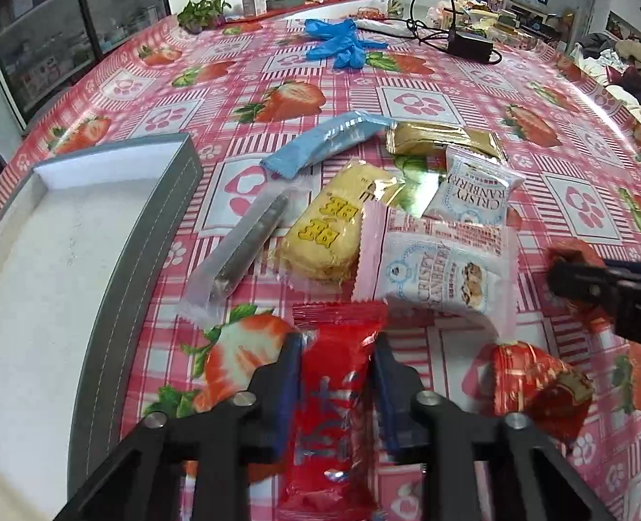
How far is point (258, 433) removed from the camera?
6.7cm

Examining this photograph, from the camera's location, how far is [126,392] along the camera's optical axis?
0.111m

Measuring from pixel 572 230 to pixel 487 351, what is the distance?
124 mm

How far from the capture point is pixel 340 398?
0.097 meters

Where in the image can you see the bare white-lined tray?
[51,247]

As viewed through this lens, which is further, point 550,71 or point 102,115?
point 550,71

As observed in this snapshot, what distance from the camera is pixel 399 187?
6.31 inches

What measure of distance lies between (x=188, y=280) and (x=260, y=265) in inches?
1.46

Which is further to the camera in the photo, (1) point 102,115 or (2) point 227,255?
(1) point 102,115

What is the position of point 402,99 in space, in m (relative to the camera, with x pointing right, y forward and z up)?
(0.075, 0.242, 0.151)

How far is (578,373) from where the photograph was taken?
0.083 m

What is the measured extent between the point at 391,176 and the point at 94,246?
19.5 centimetres

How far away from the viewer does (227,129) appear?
220mm

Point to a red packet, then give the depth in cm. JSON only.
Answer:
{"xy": [332, 422], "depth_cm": 9.3}

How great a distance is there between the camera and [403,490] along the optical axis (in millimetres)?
89

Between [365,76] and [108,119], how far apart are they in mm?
311

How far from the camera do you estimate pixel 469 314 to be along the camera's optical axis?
0.115 meters

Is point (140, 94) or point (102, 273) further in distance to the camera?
point (140, 94)

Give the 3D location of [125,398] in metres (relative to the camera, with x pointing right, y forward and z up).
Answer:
(-0.095, 0.110, -0.066)
